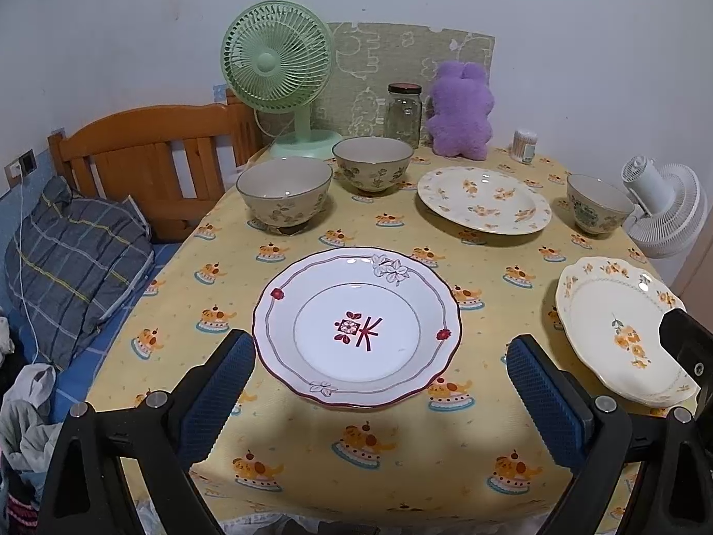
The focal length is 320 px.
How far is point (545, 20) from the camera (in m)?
0.541
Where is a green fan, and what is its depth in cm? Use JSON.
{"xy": [277, 45], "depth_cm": 43.1}
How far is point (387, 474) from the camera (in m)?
0.179
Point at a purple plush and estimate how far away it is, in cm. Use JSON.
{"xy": [464, 101], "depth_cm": 60.0}
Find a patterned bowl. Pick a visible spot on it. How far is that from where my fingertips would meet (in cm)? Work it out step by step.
Where the fingertips would meet: pixel (379, 325), depth ≈ 13.1 cm
Patterned bowl: pixel (369, 153), depth ≈ 52.6 cm
Ahead = object depth − fingertip depth = 52.6 − 13.1 = 39.5 cm
Right of the fingertips ≈ -1.8 cm
Down from the fingertips ≈ -18.7 cm
Total distance = √(ahead² + right² + down²) = √(39.5² + (-1.8)² + (-18.7)²) = 43.7 cm
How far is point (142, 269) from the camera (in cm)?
71.4
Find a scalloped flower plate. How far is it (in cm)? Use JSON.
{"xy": [351, 326], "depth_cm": 28.4}
